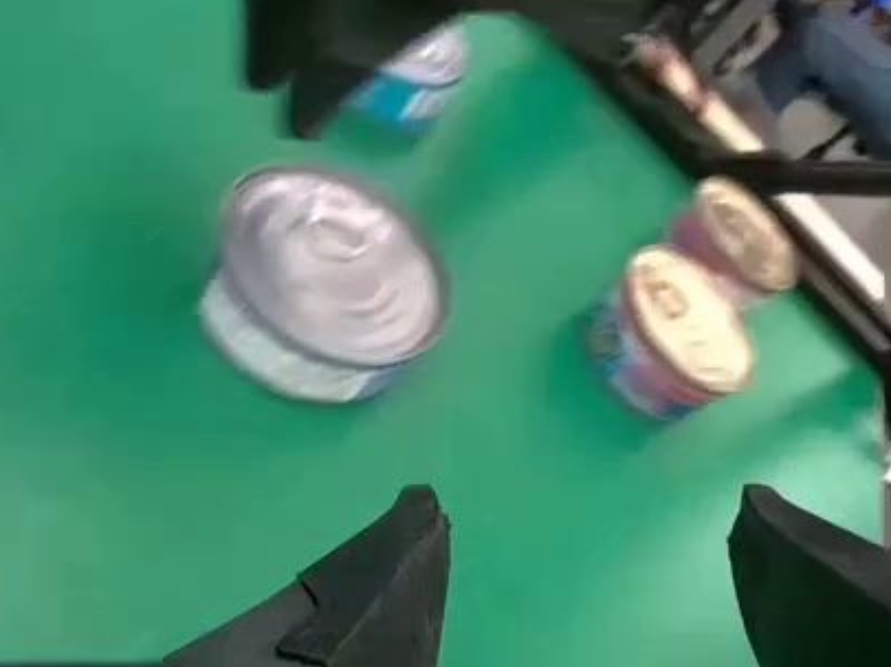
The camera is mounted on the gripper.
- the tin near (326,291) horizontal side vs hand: left
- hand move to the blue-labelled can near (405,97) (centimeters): left: 6.7, up: 7.6 and forward: 27.2
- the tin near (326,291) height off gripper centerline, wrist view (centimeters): up: 0.7
